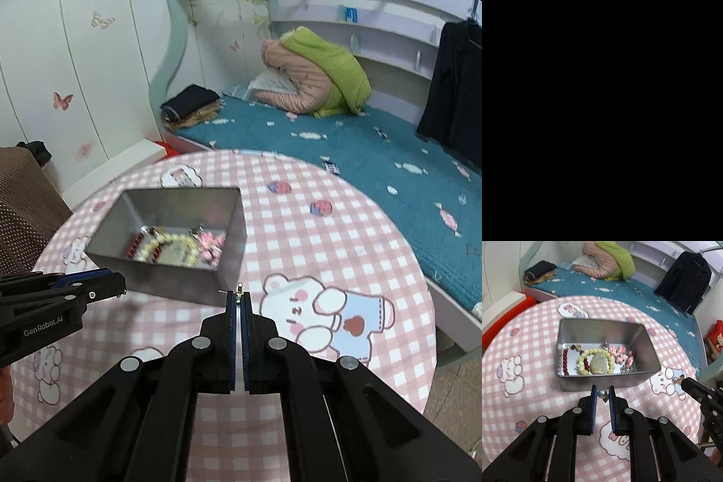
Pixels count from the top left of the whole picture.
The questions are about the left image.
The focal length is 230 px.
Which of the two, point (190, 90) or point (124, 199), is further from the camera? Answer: point (190, 90)
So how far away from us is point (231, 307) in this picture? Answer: 105 mm
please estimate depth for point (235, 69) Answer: 1348 mm
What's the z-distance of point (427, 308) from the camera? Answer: 171 mm
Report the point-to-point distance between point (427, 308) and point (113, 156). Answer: 1499 mm
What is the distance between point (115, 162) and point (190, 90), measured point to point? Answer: 607 mm
